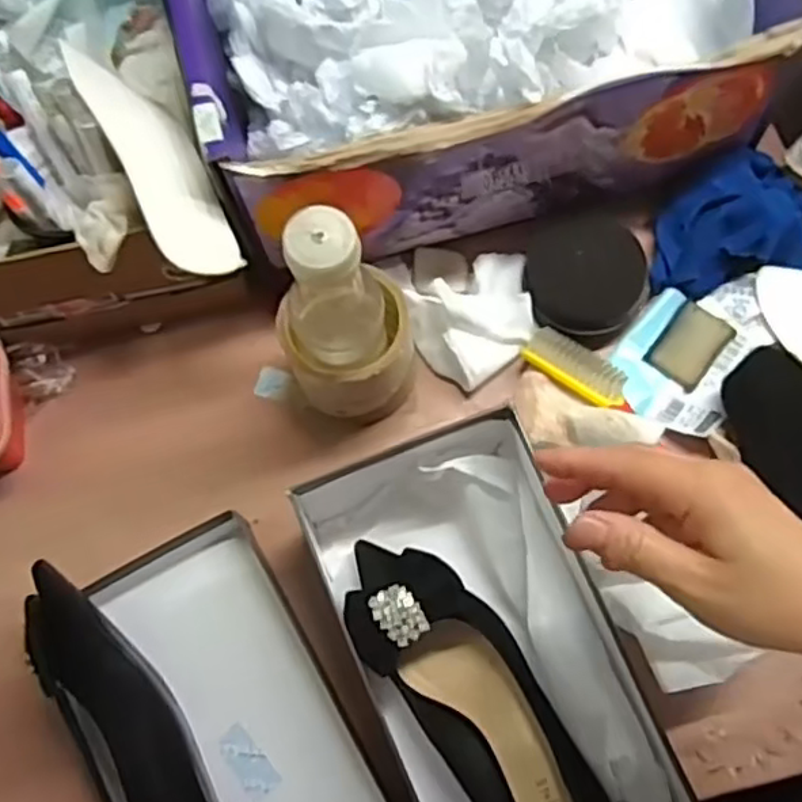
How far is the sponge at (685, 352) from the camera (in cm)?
60.0
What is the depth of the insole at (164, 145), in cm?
50.6
